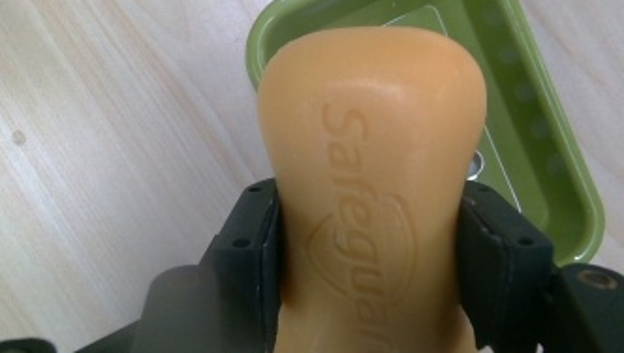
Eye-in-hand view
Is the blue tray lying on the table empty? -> The tray is green, not blue.
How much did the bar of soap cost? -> I can't tell the soap's price from the photo.
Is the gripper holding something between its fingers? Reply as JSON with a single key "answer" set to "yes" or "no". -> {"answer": "yes"}
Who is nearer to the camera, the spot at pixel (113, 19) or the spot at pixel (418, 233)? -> spot at pixel (418, 233)
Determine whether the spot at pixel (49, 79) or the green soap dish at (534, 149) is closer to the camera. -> green soap dish at (534, 149)
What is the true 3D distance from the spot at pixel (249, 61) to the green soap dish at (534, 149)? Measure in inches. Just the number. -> 4.3
